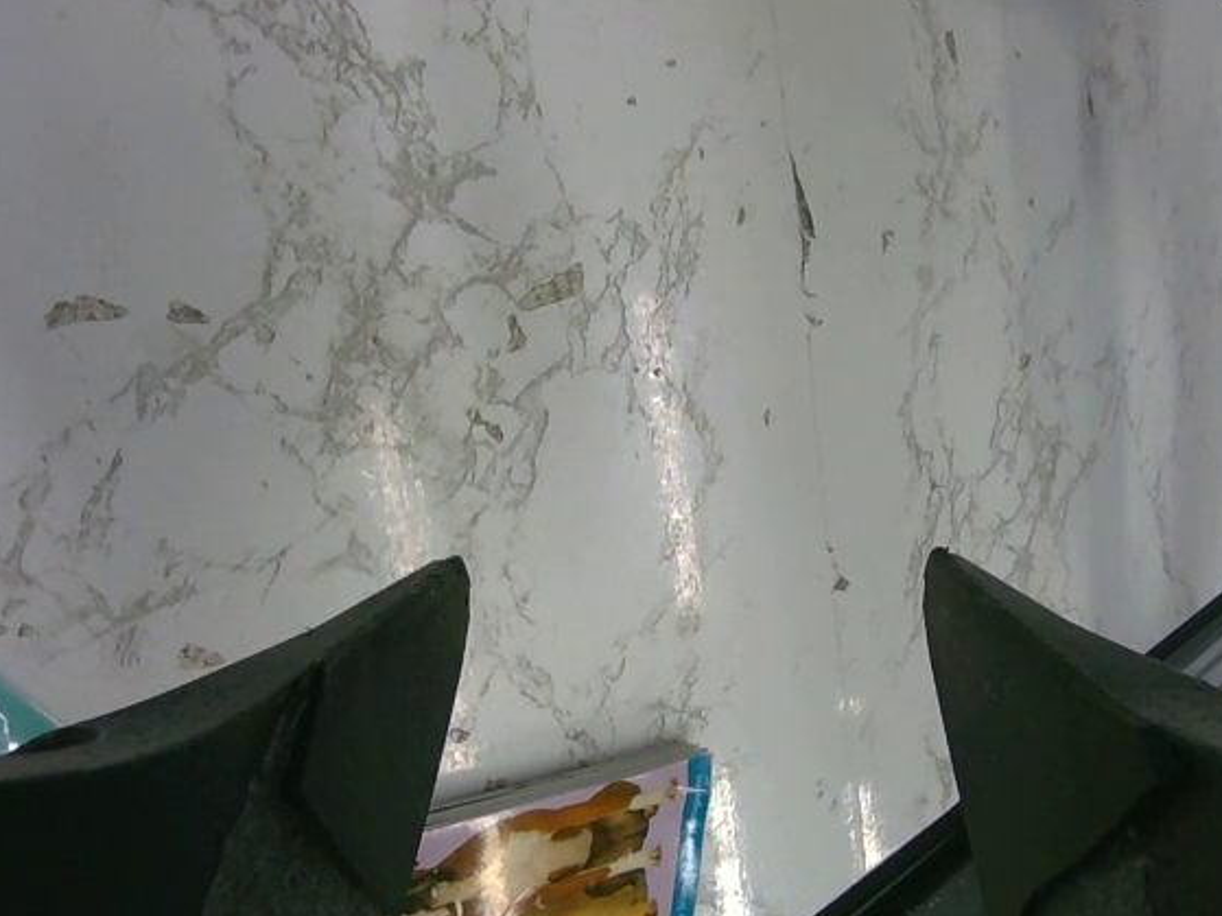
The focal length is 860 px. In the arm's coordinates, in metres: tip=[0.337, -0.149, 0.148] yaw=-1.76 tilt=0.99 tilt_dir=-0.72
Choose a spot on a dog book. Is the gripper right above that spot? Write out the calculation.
Dog book: pixel (556, 882)
Where the gripper would land: (421, 504)
Offset right in the image ≈ 0.040 m
Offset up in the image ≈ -0.132 m
Image right, in the arm's axes = (cos(yaw), sin(yaw)) = (cos(-1.76), sin(-1.76)) = (-0.188, -0.982)
Image up, in the arm's axes = (-sin(yaw), cos(yaw)) = (0.982, -0.188)
Move = offset right × image right + offset up × image up = 0.040 × (-0.188, -0.982) + (-0.132) × (0.982, -0.188) = (-0.137, -0.014) m
Target = tip + move = (0.337, -0.149) + (-0.137, -0.014) = (0.200, -0.163) m
Length of the move = √((-0.137)² + (-0.014)²) = 0.138 m
Lined up (within 0.02 m)? 0.138 ≥ 0.02, so no
